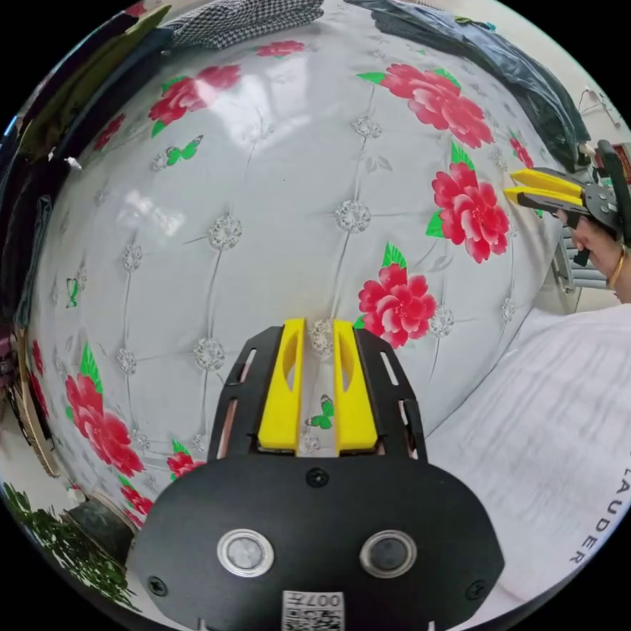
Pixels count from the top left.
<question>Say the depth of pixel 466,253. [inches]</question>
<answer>9.2in</answer>
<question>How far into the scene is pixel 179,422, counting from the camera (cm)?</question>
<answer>22.2cm</answer>
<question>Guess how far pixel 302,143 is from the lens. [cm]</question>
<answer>20.4cm</answer>
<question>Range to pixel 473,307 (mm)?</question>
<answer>240mm</answer>
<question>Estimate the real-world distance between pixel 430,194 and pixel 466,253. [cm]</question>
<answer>9.7cm</answer>
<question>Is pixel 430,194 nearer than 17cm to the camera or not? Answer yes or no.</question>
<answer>no</answer>
